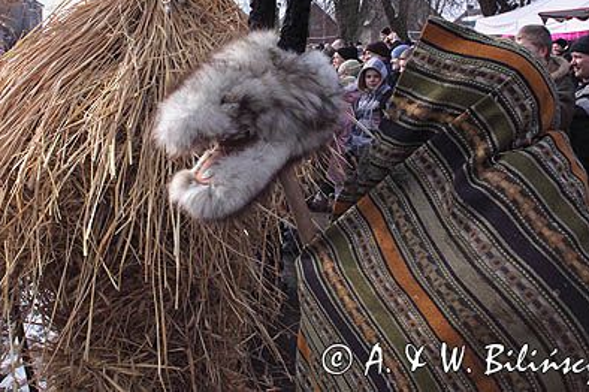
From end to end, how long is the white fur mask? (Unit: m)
0.51
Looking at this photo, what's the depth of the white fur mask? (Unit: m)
2.73
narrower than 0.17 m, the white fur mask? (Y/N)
N
